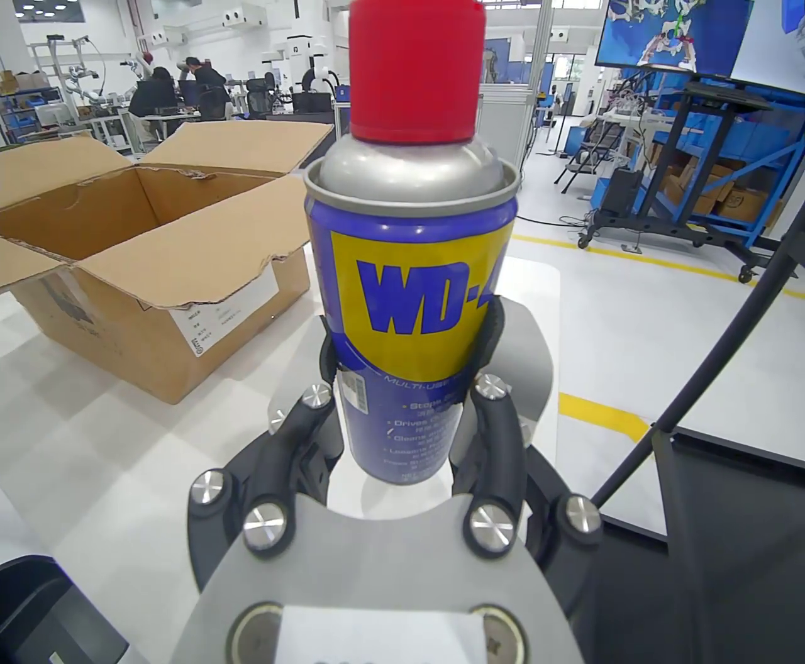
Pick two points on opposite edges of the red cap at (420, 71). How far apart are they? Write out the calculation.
Physical size ≈ 3.0 cm
Edge pixels: (349, 71), (480, 71)
Size in pixels = 480 − 349 = 131 px
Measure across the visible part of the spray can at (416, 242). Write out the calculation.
Physical size ≈ 5.4 cm
Edge pixels: (311, 242), (507, 242)
Size in pixels = 507 − 311 = 196 px
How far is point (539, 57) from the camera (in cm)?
270.3
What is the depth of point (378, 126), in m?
0.069
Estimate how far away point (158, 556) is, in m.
0.198
